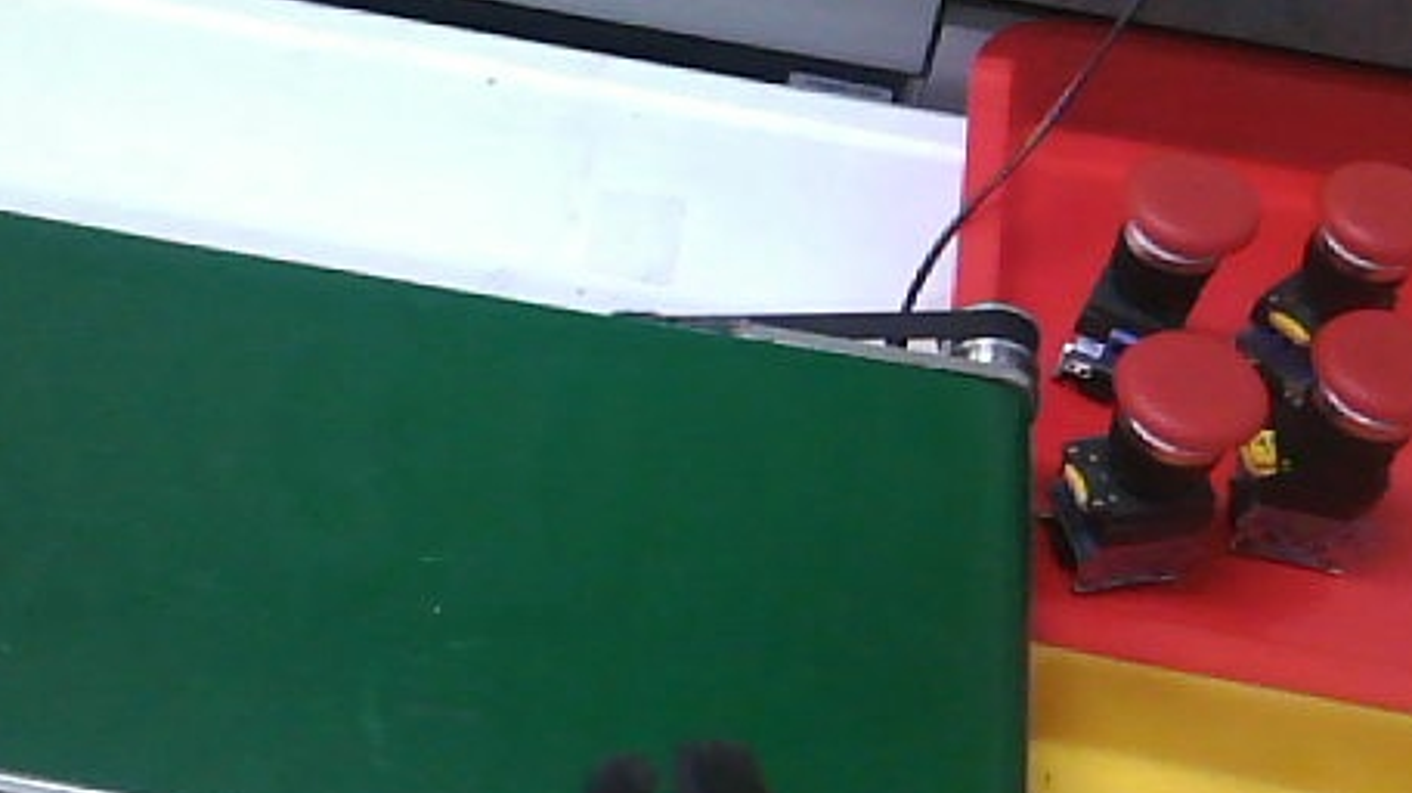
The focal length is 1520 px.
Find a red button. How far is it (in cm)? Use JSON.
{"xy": [1193, 398], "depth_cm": 37.8}
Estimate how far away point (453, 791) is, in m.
0.313
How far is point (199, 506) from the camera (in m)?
0.349
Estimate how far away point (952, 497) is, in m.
0.365
